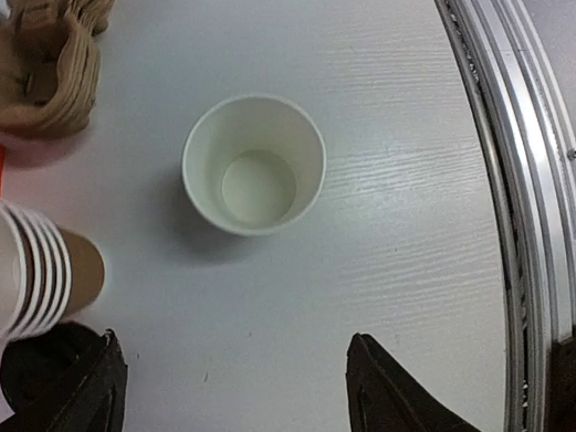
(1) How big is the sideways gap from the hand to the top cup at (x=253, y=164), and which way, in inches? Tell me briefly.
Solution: 0.5 inches right, more or less.
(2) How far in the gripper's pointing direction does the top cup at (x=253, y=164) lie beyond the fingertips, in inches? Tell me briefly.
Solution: Something like 8.9 inches.
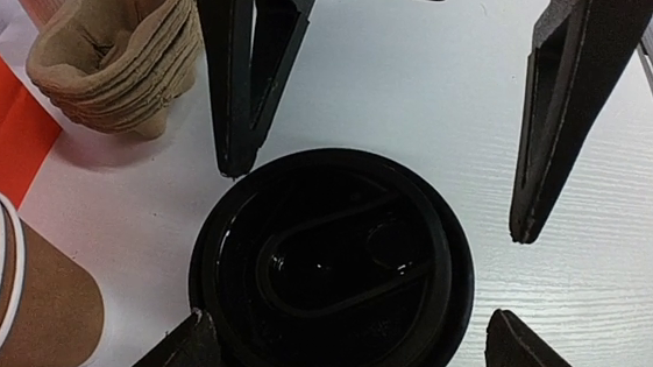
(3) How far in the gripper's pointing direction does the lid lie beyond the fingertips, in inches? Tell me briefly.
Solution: Something like 0.7 inches.
